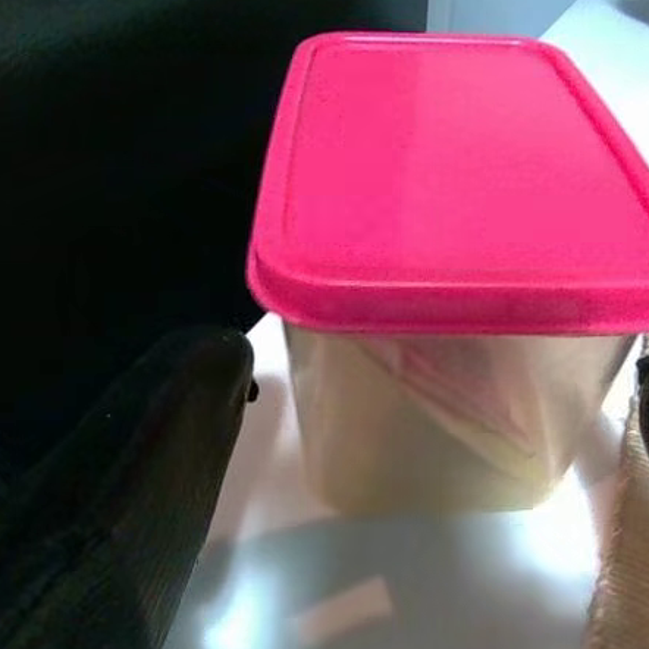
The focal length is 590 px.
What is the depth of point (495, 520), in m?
0.12
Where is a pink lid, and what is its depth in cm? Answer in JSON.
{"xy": [455, 187], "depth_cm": 9.8}
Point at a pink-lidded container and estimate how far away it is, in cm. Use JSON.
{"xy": [469, 243], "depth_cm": 8.6}
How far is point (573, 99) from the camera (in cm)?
12.5
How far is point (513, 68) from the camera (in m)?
0.14
